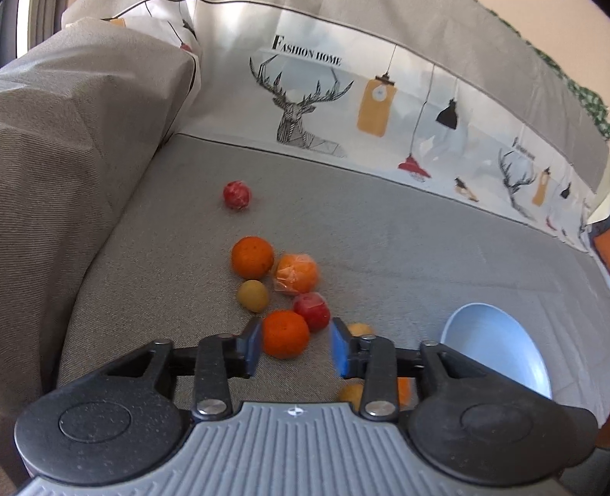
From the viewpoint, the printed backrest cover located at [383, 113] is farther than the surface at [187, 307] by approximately 289 mm.
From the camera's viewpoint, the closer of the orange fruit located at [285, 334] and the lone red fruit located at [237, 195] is the orange fruit.
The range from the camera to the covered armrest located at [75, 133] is 133 mm.
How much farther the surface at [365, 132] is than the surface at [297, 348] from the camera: 308 mm.
